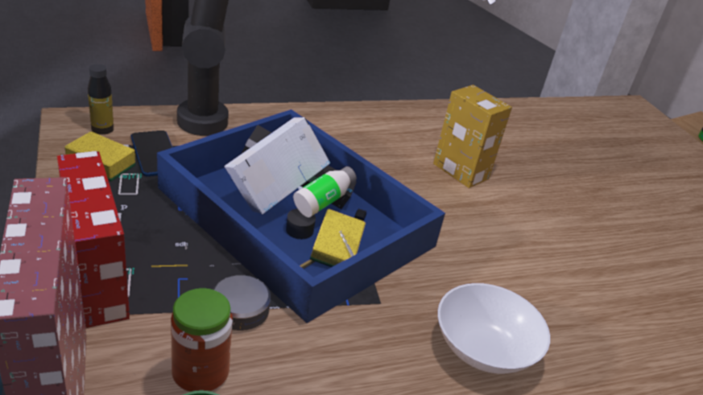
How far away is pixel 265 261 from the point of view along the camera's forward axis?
1.015 meters

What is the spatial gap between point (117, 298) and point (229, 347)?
0.182m

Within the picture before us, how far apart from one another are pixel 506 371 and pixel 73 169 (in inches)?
25.99

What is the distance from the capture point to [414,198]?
1155 mm

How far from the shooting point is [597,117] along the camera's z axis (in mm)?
1680

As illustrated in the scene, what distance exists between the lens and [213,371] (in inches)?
33.24

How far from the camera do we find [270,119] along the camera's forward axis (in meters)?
1.295

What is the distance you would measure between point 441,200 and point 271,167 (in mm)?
355

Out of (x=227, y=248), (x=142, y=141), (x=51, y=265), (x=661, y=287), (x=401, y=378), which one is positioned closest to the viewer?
(x=51, y=265)

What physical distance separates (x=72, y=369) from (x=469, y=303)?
574 mm

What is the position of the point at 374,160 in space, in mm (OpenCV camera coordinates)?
(47, -75, 1373)

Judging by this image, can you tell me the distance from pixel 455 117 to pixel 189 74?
20.49 inches

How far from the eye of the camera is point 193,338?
0.803m

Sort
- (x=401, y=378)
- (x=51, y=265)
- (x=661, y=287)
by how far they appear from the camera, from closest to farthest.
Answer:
(x=51, y=265) < (x=401, y=378) < (x=661, y=287)

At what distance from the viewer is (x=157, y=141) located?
1.300 metres

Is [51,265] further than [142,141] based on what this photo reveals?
No

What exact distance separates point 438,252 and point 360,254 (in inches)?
8.03

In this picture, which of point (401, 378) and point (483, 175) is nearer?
point (401, 378)

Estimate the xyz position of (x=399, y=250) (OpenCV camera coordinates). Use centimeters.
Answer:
(7.7, 8.5, 108.2)

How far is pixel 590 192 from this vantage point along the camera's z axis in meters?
1.393

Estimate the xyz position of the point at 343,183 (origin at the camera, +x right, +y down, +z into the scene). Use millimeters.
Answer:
(-14, -25, 1143)

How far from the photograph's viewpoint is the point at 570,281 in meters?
1.153
